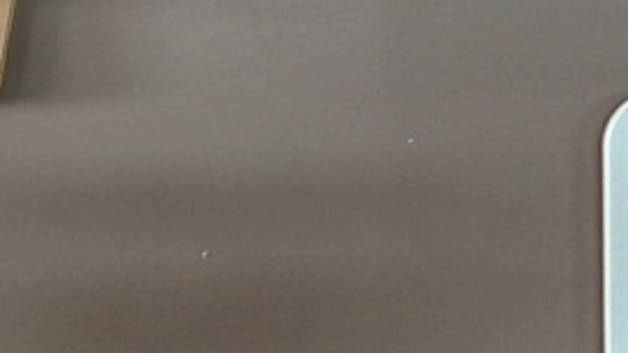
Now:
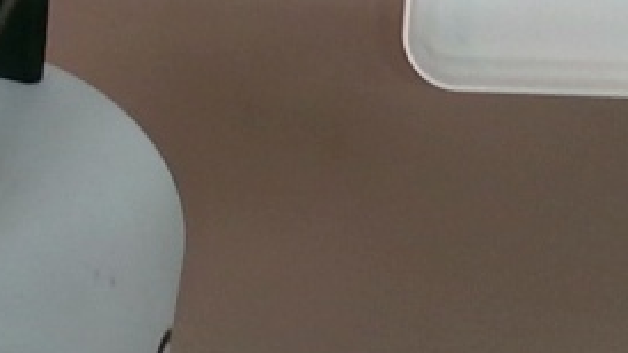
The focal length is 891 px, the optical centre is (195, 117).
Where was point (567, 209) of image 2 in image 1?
out of view
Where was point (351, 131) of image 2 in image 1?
out of view
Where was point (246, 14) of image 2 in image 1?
out of view
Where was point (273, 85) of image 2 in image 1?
out of view
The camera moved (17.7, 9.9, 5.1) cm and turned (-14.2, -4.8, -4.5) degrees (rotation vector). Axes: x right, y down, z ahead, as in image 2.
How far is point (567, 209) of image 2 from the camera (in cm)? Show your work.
Match in image 1: out of view, so can't triangulate
Depth by eye ≈ 54.2 cm
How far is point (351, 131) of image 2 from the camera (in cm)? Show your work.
Match in image 1: out of view, so can't triangulate
Depth by eye ≈ 54.1 cm
